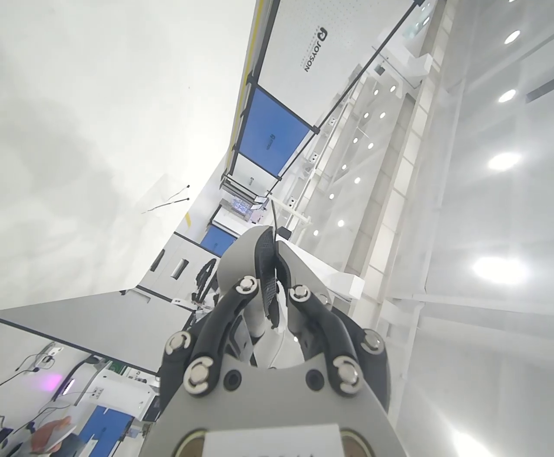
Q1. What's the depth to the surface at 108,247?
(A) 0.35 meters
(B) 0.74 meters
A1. A

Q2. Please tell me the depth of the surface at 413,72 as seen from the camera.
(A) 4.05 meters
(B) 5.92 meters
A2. A

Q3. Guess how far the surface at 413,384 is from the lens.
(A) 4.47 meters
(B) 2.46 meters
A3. B

